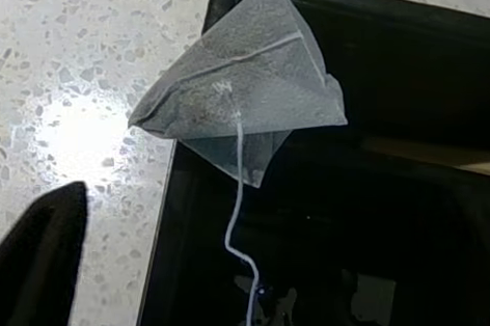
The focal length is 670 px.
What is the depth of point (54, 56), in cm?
25.4
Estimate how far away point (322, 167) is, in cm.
17.1
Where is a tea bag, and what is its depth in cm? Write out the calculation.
Position in the image: (249, 79)
Endpoints: (195, 42), (282, 144)
Size in the image = sqrt((282 - 195)**2 + (144 - 42)**2) = 134 px
True size ~ 3.0 cm
Depth = focal length * true size / size in the image = 670 * 3.0 / 134 = 15.0 cm
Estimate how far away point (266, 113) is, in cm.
14.3
